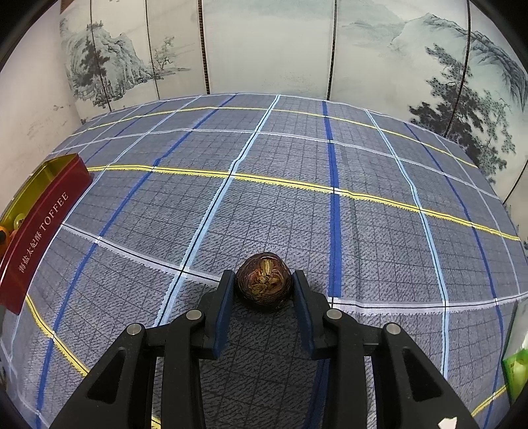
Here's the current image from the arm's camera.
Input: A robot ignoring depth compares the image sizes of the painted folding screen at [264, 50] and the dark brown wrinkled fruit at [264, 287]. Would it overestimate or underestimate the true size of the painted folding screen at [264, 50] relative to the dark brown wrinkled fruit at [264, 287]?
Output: Underestimate
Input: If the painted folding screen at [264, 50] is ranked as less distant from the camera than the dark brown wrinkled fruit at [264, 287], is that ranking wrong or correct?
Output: Wrong
